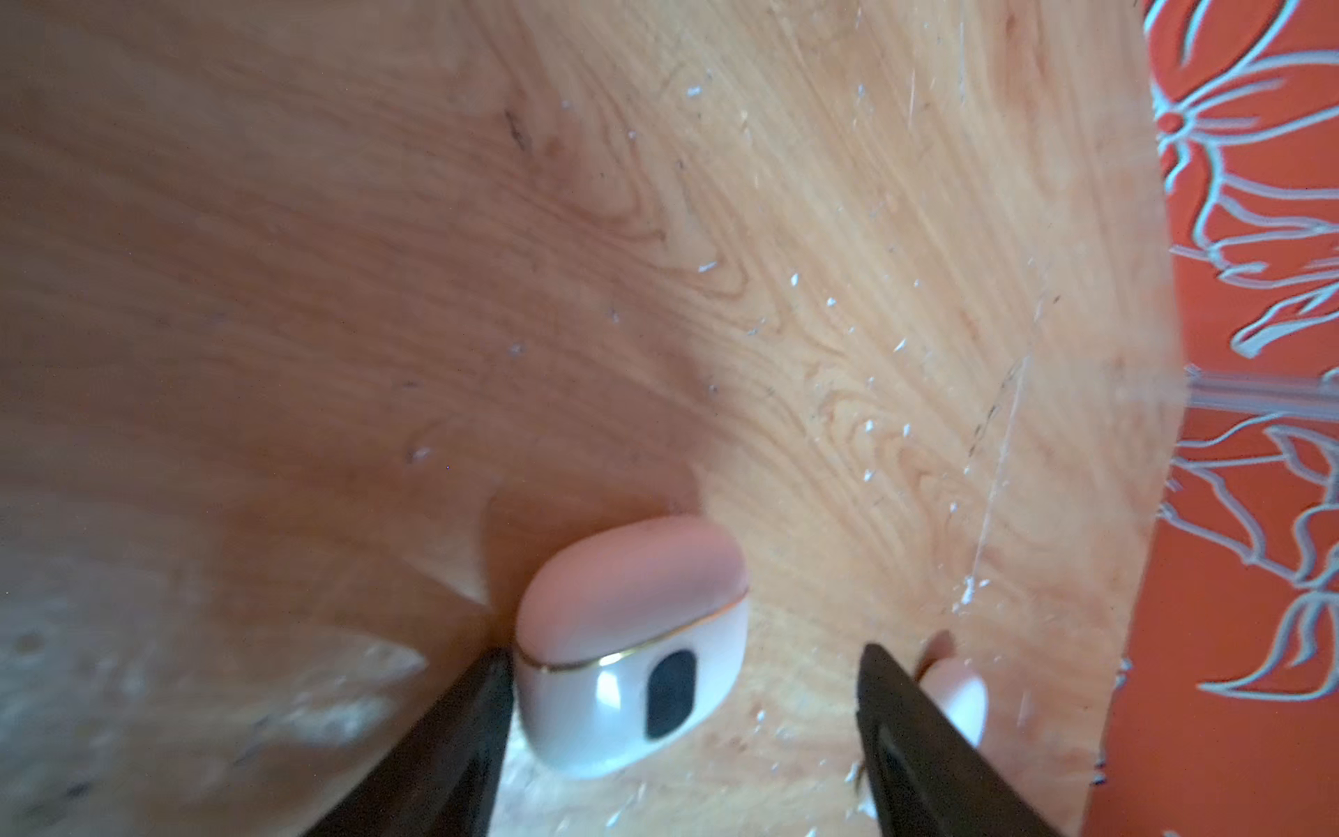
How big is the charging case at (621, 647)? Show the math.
Physical span ≈ 5.0 cm
Edges: (515, 676), (746, 615)
Span in pixels = √((746 - 515)² + (676 - 615)²) = 239 px
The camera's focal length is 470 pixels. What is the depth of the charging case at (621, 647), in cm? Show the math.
Depth = focal length × physical span / span in pixels = 470 × 5.0 / 239 = 9.8 cm
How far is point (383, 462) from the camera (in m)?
0.081
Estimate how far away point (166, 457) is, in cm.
6.6
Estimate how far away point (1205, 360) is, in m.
0.616
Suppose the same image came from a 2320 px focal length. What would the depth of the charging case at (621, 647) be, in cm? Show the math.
Depth = focal length × physical span / span in pixels = 2320 × 5.0 / 239 = 48.5 cm
